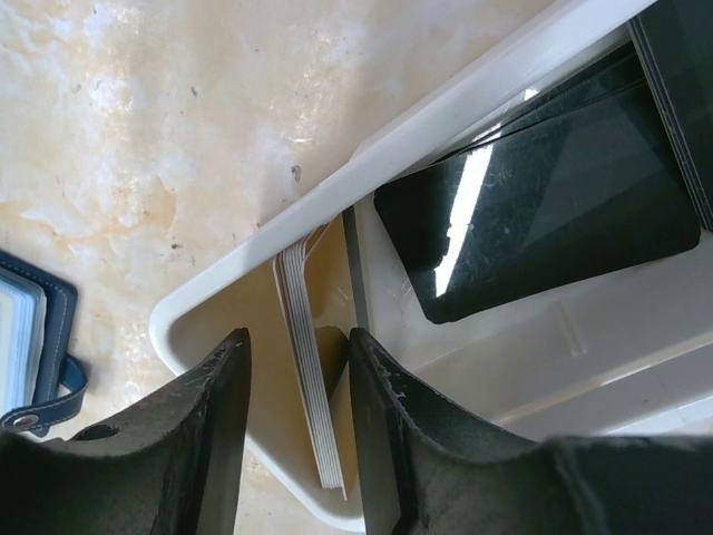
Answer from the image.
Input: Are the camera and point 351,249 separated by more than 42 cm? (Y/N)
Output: N
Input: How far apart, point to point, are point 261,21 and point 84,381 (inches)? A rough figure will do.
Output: 7 in
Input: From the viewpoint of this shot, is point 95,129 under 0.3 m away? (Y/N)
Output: Y
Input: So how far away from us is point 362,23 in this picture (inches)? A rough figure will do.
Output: 6 in
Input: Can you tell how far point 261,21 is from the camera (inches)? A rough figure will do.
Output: 6 in
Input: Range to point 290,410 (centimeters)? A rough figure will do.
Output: 15 cm
